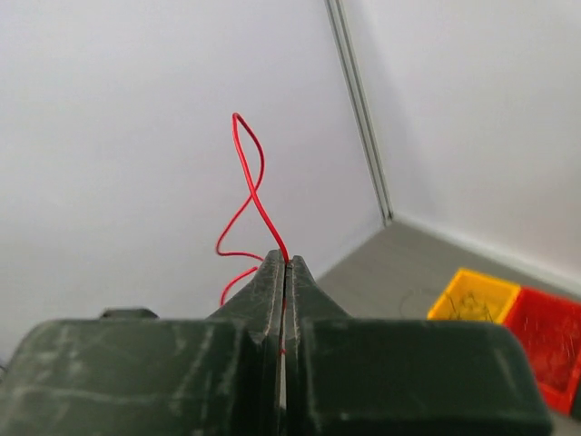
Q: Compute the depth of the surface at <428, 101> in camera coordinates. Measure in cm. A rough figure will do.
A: 79 cm
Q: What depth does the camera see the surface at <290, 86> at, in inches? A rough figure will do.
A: 33 in
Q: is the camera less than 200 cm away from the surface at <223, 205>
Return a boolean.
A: true
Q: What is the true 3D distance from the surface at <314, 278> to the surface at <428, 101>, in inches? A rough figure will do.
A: 21 in
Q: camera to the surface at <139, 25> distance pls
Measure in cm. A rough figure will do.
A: 64 cm
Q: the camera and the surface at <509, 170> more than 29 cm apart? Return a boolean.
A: true
